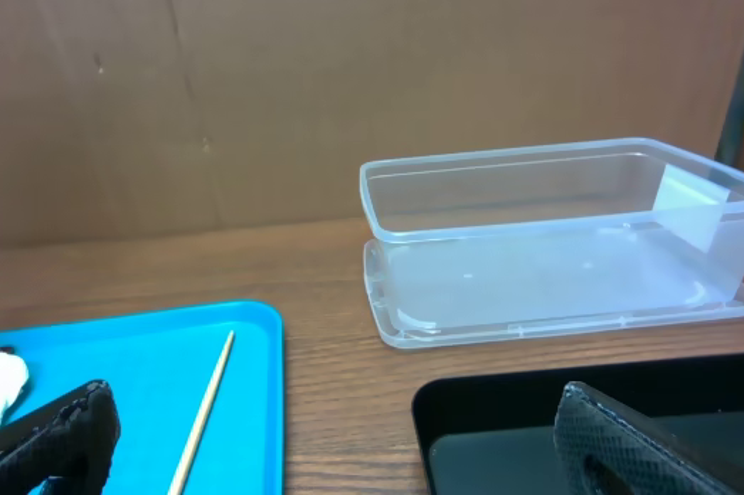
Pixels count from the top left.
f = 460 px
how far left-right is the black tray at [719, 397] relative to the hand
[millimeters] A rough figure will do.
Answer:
Right: 248 mm.
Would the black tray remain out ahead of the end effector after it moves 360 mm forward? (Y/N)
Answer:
N.
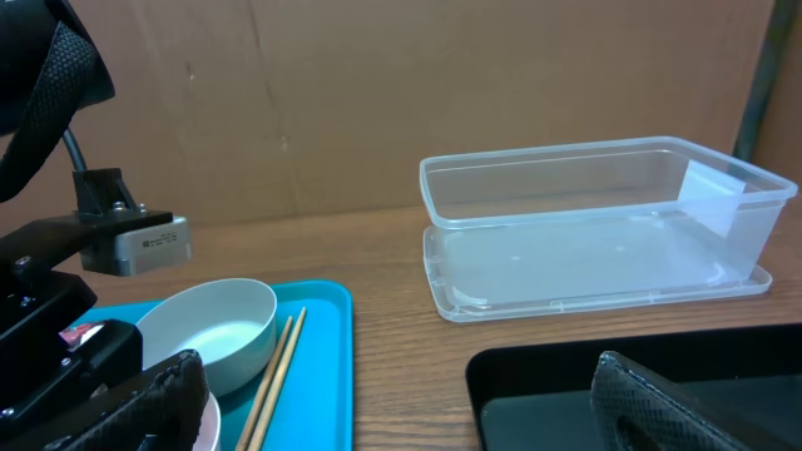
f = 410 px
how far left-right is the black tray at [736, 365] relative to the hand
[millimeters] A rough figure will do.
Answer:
Right: 248 mm.
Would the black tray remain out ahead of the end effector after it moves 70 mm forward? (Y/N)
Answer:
Y.
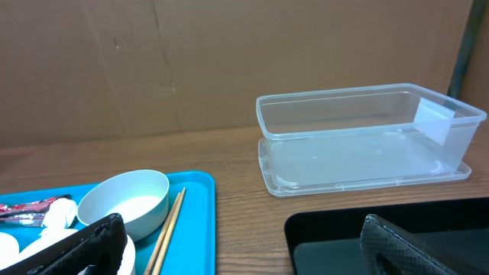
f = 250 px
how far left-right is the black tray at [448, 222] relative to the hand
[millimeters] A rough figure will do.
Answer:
Right: 247 mm.
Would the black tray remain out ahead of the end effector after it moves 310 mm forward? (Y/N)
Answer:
N.
